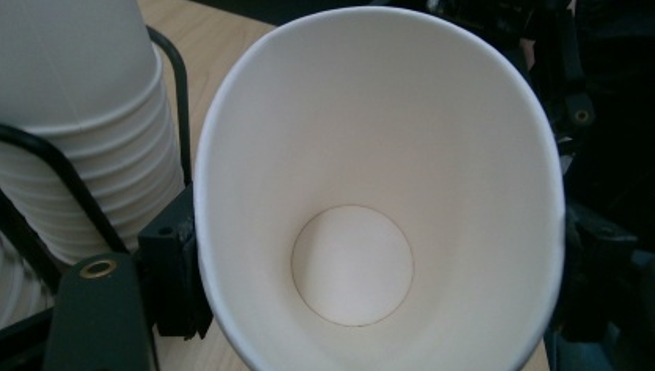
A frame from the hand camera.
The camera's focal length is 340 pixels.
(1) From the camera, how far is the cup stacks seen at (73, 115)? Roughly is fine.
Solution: Approximately 13 centimetres.
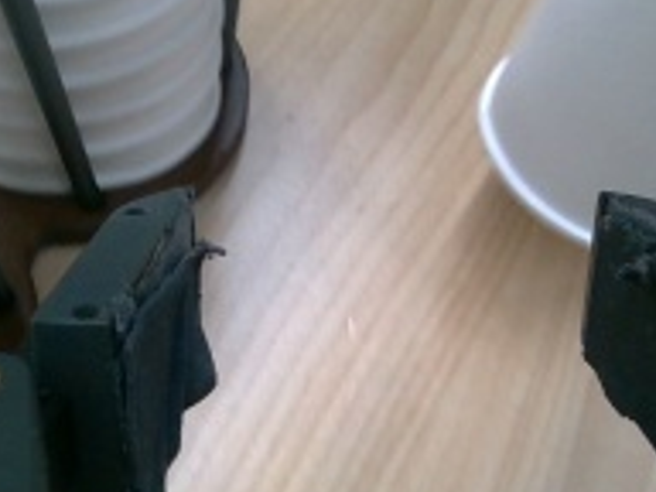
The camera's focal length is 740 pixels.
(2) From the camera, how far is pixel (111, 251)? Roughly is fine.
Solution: Approximately 8 centimetres.
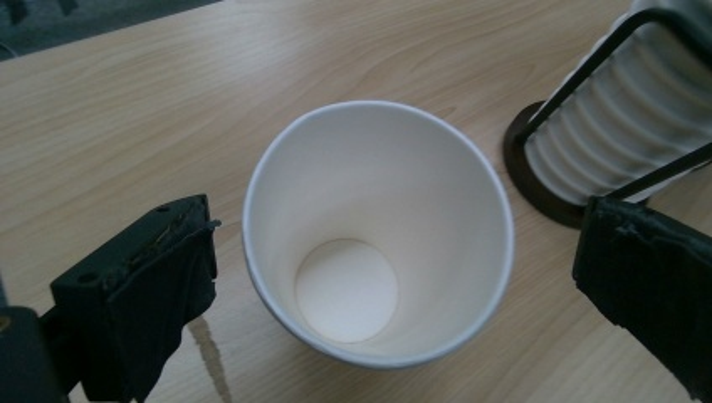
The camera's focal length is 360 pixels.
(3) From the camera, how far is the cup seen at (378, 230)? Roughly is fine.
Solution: Approximately 20 centimetres.
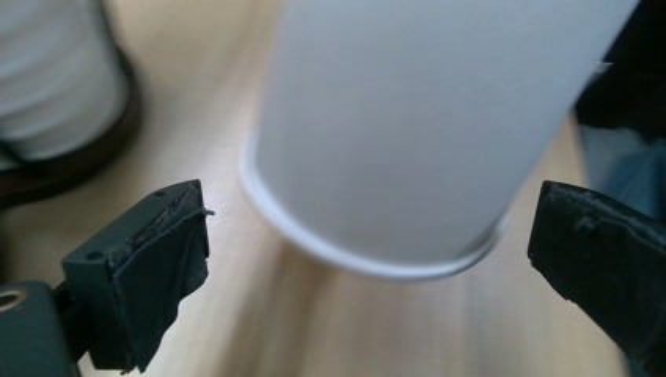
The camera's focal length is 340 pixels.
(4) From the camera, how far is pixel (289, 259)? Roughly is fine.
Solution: Approximately 16 centimetres.
